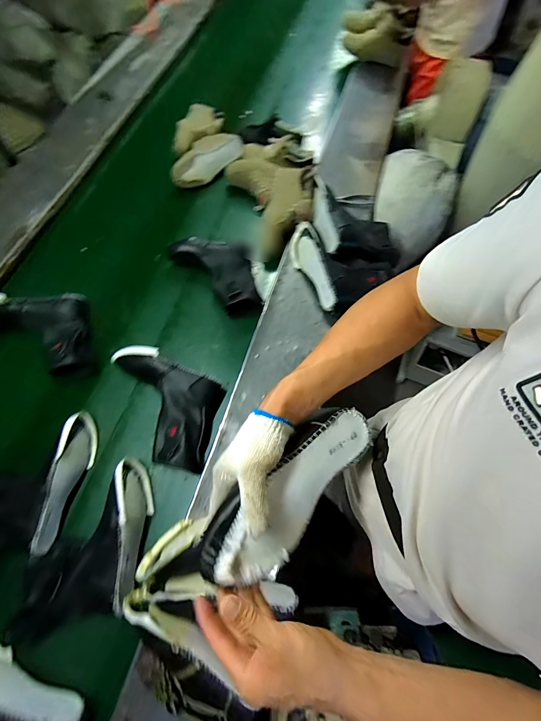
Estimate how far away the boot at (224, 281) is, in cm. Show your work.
Opposite edges: (184, 239), (258, 308)
Real size ≈ 30.8 cm
Size in the image = sqrt((258 - 184)^2 + (308 - 239)^2) = 101 px
Focal length ≈ 310 px
Depth = focal length * real size / size in the image = 310 * 30.8 / 101 = 94.5 cm
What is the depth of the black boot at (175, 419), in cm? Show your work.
Opposite edges: (110, 359), (226, 394)
Real size ≈ 30.3 cm
Size in the image = sqrt((226 - 110)^2 + (394 - 359)^2) = 121 px
Depth = focal length * real size / size in the image = 310 * 30.3 / 121 = 77.6 cm
